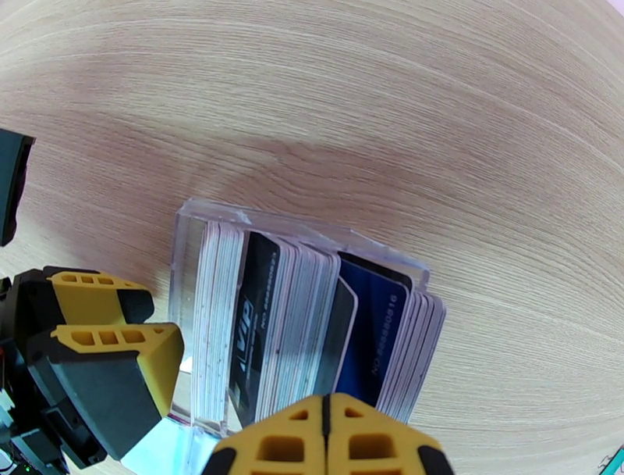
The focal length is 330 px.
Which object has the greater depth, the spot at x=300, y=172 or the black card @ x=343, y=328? the spot at x=300, y=172
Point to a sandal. no sandal visible
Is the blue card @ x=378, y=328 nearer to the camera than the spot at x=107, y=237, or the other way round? the blue card @ x=378, y=328
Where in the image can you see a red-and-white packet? no red-and-white packet visible
